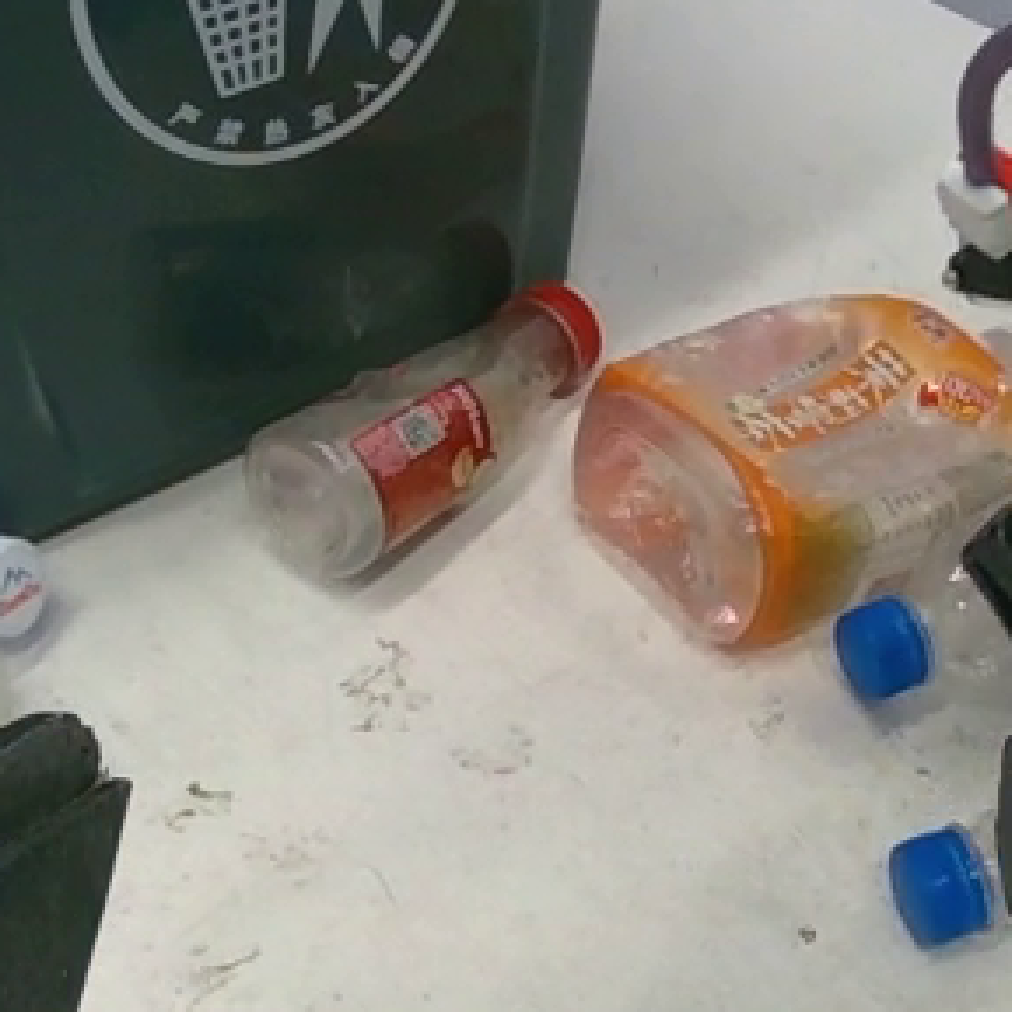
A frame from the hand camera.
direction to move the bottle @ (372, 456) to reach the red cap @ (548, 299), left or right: right
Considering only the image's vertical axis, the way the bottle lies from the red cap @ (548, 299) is down.
